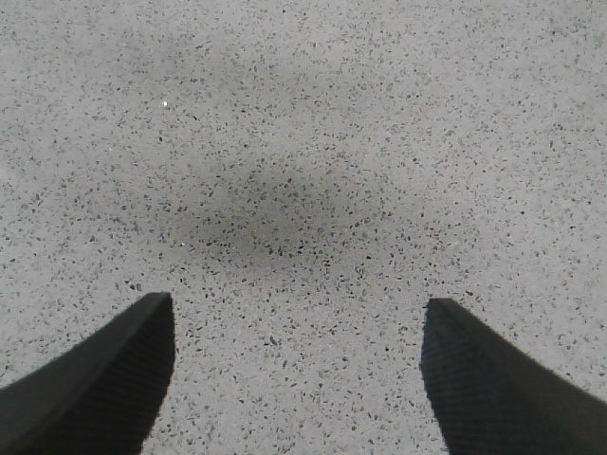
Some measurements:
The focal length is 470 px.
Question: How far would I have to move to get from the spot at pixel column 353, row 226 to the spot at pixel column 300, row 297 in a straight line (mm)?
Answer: Around 52 millimetres.

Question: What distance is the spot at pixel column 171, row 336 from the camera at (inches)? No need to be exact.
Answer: Roughly 4 inches from the viewpoint.

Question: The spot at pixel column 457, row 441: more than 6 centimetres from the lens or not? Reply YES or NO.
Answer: YES.

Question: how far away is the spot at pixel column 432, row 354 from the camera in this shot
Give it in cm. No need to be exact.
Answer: 11 centimetres, roughly.

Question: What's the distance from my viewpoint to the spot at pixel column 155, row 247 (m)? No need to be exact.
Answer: 0.27 metres.

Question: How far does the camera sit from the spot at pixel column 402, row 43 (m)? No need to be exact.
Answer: Roughly 0.31 metres from the viewpoint.

